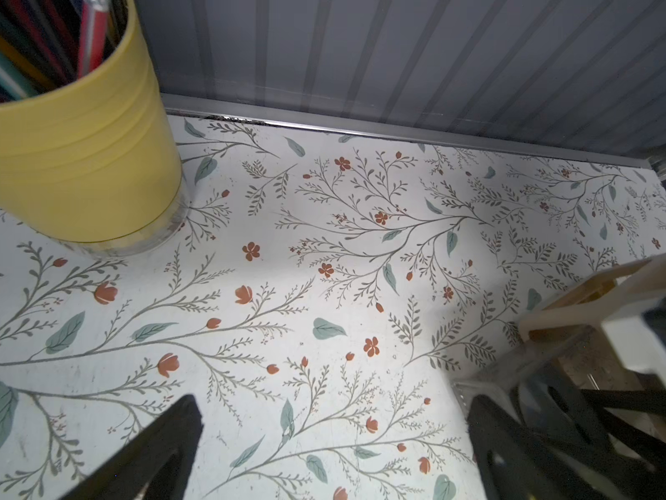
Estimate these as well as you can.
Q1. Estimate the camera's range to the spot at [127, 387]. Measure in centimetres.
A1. It's 20.6 centimetres away.

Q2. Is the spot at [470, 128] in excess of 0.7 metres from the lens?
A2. No.

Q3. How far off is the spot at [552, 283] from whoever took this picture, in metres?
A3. Looks like 0.352 metres.

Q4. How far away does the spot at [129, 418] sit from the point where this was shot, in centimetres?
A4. About 20.1 centimetres from the camera.

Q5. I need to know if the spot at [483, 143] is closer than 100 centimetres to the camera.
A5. Yes.

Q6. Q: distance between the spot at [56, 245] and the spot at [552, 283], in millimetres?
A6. Just about 516 millimetres.

